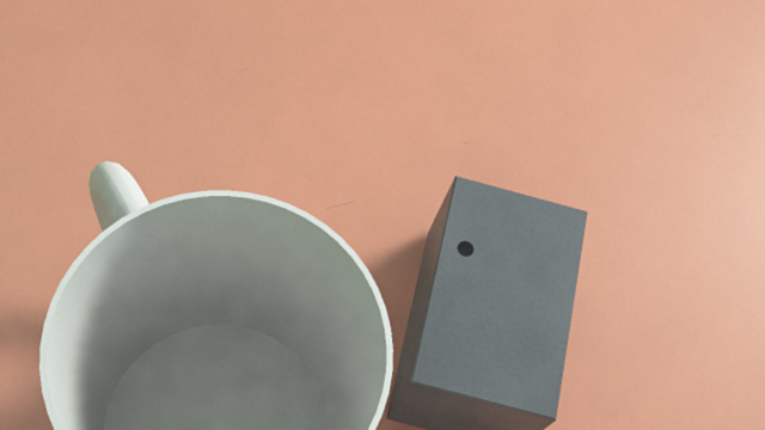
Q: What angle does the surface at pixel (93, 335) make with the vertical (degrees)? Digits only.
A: 3
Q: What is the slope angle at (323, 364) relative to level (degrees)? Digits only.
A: 84
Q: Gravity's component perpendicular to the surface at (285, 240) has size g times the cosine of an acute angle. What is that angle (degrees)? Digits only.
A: 89
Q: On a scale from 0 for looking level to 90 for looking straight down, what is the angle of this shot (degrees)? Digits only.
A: 65
